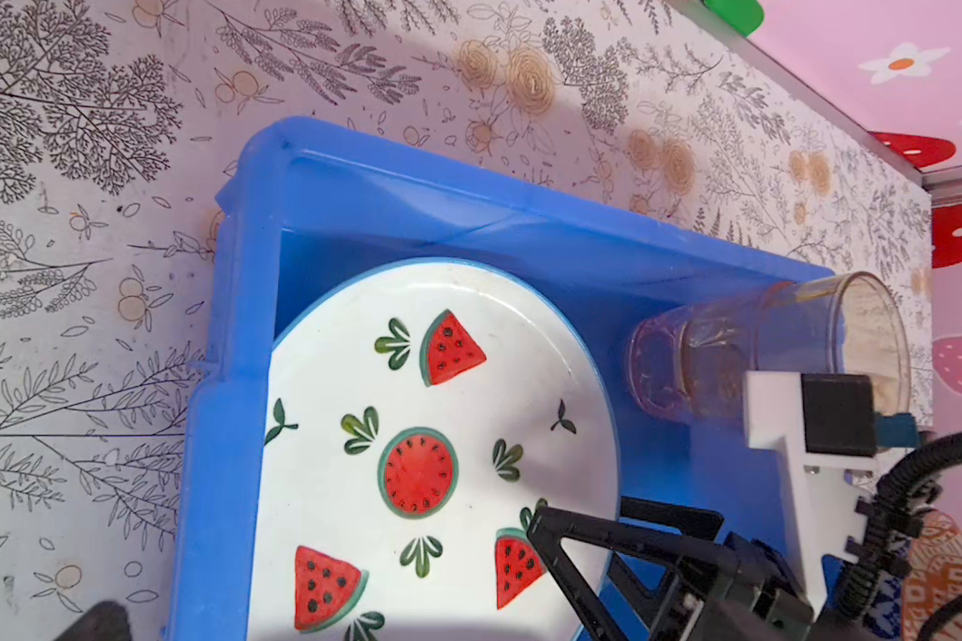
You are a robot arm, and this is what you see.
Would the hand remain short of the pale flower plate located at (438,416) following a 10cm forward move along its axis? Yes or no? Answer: yes
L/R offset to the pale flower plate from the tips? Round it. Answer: right by 1cm
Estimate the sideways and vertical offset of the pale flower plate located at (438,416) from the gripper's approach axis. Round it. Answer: right by 1cm, then down by 10cm
